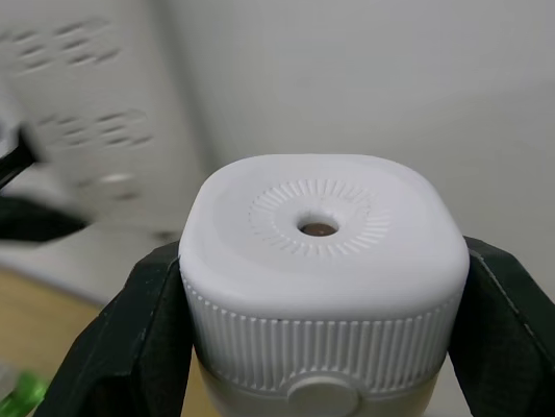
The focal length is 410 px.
[INFO] camera depth of the spot at pixel (302,176) (meters): 0.101
[INFO] camera depth of the spot at pixel (254,271) (meters): 0.068
[INFO] camera depth of the spot at pixel (377,168) (meters): 0.102
[INFO] camera depth of the spot at pixel (387,399) (meters): 0.072
[INFO] camera depth of the spot at pixel (227,371) (meters): 0.073
